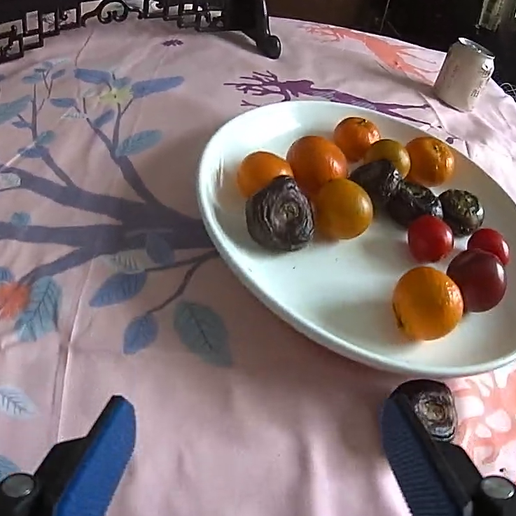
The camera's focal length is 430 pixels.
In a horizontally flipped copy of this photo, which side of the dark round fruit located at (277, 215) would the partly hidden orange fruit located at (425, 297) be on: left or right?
Left.
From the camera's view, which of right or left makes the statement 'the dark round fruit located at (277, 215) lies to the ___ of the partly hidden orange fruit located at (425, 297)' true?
Left.
